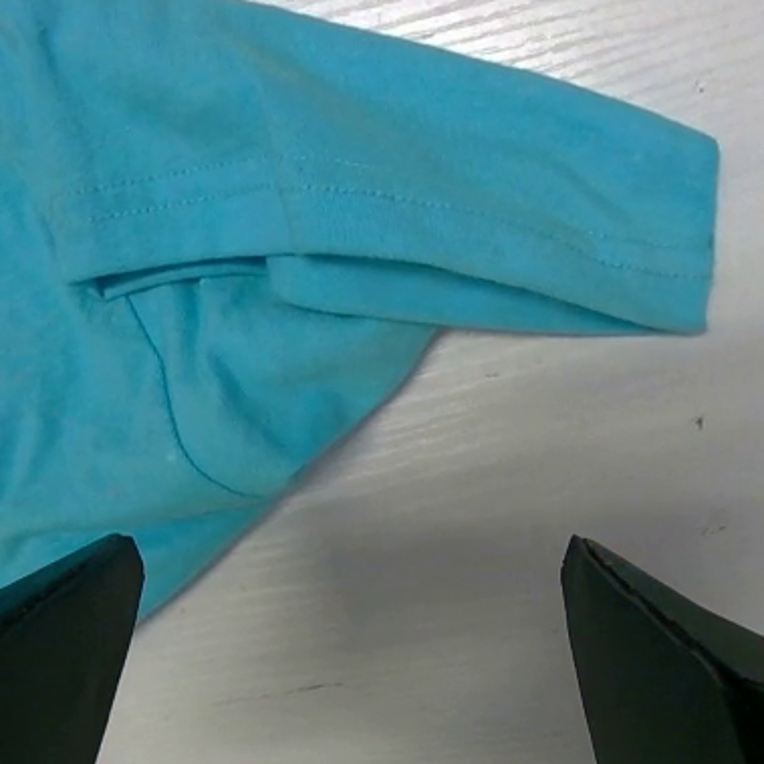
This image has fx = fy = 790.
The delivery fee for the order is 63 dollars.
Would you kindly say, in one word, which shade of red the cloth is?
Turquoise
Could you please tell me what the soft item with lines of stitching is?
A short-sleeved shirt
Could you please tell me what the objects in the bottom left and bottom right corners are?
Dark gripper fingers
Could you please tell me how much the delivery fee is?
The delivery fee is 63 dollars.
fingertips to the shirt near <43, 277> under 200 millimeters?
Yes
